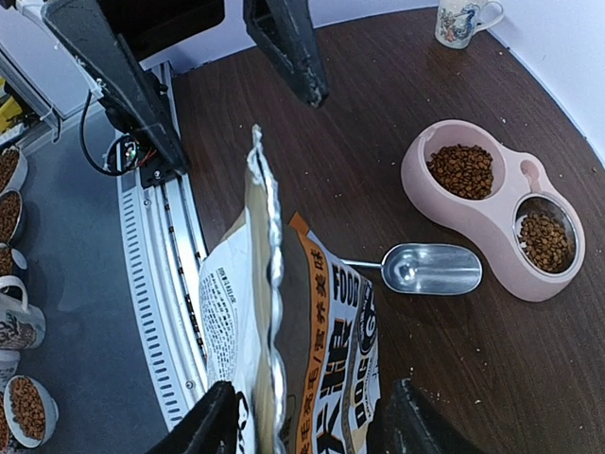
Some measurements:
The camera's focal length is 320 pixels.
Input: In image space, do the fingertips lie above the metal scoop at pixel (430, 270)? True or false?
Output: false
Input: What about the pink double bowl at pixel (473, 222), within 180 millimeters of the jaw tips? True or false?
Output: false
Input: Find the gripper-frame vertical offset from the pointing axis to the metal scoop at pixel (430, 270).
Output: 99 millimeters down
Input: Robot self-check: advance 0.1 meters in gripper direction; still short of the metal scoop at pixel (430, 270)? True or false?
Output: true
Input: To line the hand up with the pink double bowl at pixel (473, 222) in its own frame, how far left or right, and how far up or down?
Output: 209 millimeters right, 60 millimeters down
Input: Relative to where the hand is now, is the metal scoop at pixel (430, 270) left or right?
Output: right
